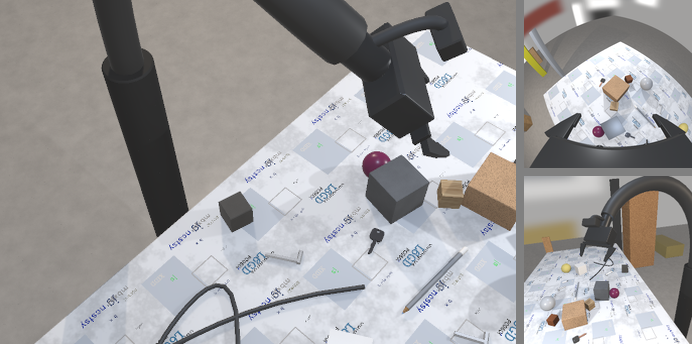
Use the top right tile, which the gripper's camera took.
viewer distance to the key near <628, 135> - 23.0 cm
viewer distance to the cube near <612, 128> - 20.3 cm
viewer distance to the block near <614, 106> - 26.3 cm
